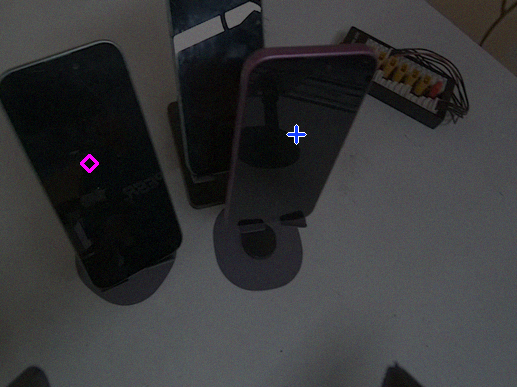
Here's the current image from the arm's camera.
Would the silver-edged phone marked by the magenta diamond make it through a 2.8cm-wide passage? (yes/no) no
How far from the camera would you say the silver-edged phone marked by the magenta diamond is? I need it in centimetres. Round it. approx. 23cm
